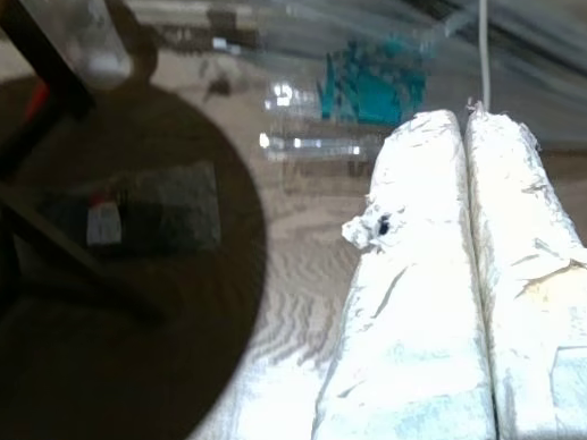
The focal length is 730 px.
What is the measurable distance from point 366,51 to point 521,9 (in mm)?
155

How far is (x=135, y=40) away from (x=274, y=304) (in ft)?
1.294

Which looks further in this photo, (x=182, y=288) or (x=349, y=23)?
(x=182, y=288)

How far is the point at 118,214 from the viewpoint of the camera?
2.847ft

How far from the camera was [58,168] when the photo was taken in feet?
2.989

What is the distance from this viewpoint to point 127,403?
77.7 centimetres

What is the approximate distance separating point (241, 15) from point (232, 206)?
23.1 centimetres

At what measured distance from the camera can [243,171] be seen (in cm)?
87.7

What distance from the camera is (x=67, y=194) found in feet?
2.927

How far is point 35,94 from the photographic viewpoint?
0.941 m

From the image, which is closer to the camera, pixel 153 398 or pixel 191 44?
pixel 153 398

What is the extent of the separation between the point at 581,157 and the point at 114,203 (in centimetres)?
54.7

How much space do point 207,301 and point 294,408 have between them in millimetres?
152

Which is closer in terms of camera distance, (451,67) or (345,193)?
(451,67)

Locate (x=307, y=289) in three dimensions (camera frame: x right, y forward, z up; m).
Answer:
(0.017, 0.804, -0.075)

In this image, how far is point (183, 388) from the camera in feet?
2.546

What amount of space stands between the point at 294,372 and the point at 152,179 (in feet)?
0.946

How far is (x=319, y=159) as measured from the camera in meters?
0.829

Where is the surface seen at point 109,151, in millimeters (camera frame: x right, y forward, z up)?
(-217, 911, 84)

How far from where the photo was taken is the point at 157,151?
0.903 metres

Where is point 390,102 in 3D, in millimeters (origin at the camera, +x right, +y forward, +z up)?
(96, 712, 116)
